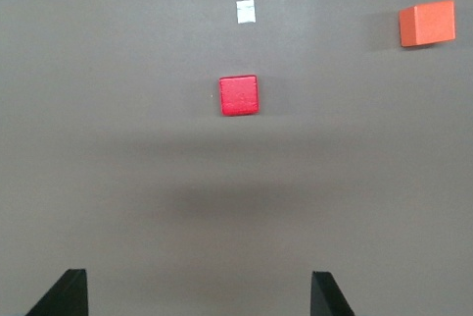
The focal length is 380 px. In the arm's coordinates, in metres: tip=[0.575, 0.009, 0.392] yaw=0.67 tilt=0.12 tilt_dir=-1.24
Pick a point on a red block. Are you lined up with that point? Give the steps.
Red block: at (237, 89)
Spot straight below the gripper: (228, 122)
Gap right in the image ≈ 0.015 m
Gap up in the image ≈ 0.051 m
Image right, in the arm's axes = (cos(yaw), sin(yaw)) = (cos(0.67), sin(0.67)) = (0.784, 0.621)
Image up, in the arm's axes = (-sin(yaw), cos(yaw)) = (-0.621, 0.784)
Move = gap right · image right + gap up · image up = 0.015 · (0.784, 0.621) + 0.051 · (-0.621, 0.784) = (-0.020, 0.049) m
New position = tip + move = (0.575, 0.009) + (-0.020, 0.049) = (0.555, 0.058) m
Distance to move = √((-0.020)² + 0.049²) = 0.053 m
Lined up (within 0.02 m)? 0.053 ≥ 0.02, so no
